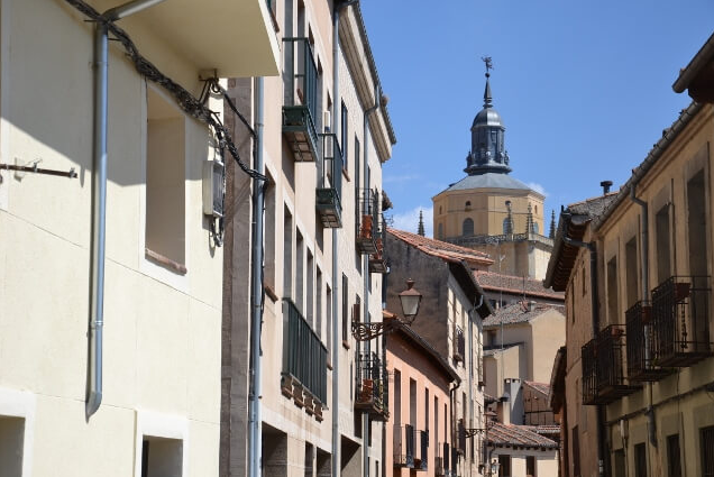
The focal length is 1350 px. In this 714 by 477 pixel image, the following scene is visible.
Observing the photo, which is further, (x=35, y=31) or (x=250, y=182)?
(x=250, y=182)

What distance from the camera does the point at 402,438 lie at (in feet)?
98.9

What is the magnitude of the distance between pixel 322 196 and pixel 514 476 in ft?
154

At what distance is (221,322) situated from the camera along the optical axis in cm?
1044

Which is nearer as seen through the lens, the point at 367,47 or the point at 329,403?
the point at 329,403

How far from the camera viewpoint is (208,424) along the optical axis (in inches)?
366

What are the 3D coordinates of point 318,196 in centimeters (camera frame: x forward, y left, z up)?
(1628, 47, 50)

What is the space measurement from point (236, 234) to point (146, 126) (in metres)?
2.90

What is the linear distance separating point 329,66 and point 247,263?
751 cm

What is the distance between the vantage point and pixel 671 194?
16.9 m

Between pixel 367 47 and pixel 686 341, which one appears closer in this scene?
pixel 686 341

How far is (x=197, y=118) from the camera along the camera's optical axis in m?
9.17

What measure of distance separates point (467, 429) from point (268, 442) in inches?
1259

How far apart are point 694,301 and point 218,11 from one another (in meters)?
8.50

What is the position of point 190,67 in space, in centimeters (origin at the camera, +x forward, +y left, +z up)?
(909, 112, 115)

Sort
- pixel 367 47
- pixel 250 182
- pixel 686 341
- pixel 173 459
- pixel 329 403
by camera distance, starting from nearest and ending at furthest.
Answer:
pixel 173 459, pixel 250 182, pixel 686 341, pixel 329 403, pixel 367 47

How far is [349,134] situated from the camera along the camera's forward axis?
21.1 meters

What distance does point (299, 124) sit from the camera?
1324cm

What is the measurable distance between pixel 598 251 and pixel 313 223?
8874mm

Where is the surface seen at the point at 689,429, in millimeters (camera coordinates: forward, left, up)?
(16234, -4011, -2300)

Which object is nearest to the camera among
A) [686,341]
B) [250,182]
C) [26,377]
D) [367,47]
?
[26,377]

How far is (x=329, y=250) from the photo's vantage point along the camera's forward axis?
18.2 metres

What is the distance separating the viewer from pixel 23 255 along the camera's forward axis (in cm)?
586
